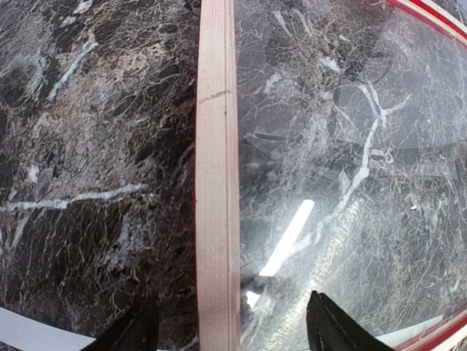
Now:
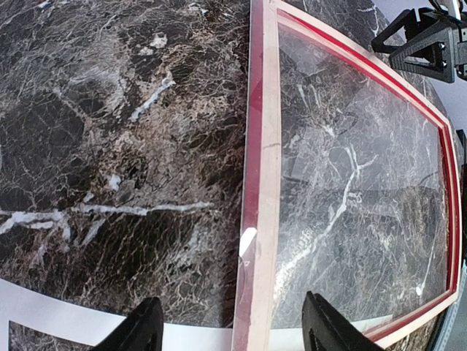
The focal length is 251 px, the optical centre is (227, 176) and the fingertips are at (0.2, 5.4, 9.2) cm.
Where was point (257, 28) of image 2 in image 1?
out of view
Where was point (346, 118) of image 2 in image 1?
[356, 47]
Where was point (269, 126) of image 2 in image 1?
[211, 69]
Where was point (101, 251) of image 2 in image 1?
[28, 253]
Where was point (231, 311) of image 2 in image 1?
[189, 328]
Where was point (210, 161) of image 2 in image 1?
[140, 129]
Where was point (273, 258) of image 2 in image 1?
[234, 258]
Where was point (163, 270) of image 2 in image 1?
[92, 275]
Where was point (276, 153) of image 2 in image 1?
[225, 106]
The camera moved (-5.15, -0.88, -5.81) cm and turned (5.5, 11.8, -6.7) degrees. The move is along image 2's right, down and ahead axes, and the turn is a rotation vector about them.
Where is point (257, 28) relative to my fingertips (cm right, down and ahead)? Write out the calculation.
In image 1: out of view, so can't triangulate
Depth ≈ 19.2 cm
Right of the camera ≈ 2.6 cm
Down from the camera ≈ -12.8 cm
Offset = (right, down, depth) - fingertips = (2.6, -12.8, 19.2) - (0.2, 5.4, 9.2) = (2.4, -18.2, 10.0) cm
Would closing now pinch that exact spot? no
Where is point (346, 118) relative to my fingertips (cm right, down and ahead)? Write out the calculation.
In image 1: (356, 47)
Lens distortion: too large to triangulate
Depth ≈ 22.8 cm
Right of the camera ≈ 11.9 cm
Down from the camera ≈ -5.8 cm
Offset = (right, down, depth) - fingertips = (11.9, -5.8, 22.8) - (0.2, 5.4, 9.2) = (11.7, -11.2, 13.6) cm
Would closing now pinch that exact spot? no
